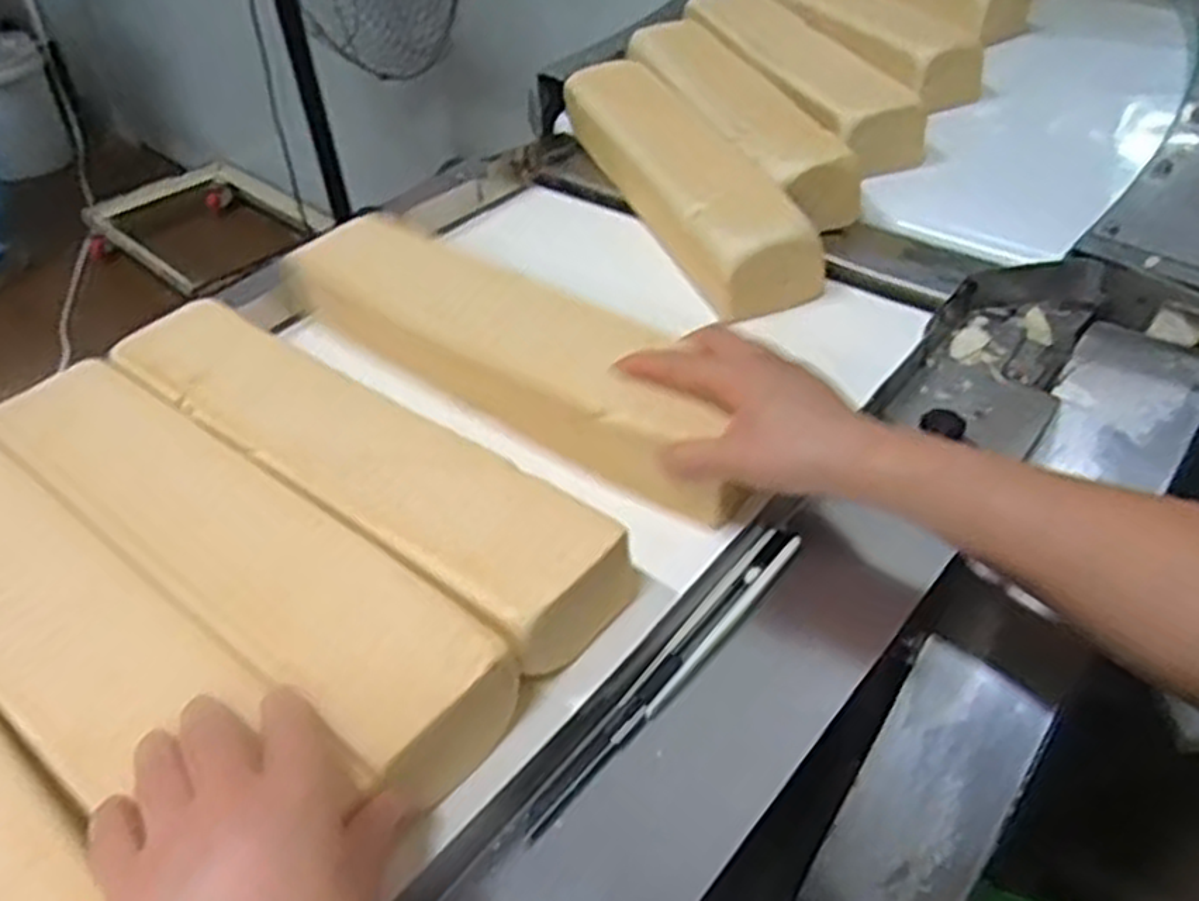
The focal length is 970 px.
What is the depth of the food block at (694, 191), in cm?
77.1
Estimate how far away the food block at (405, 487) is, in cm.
53.0
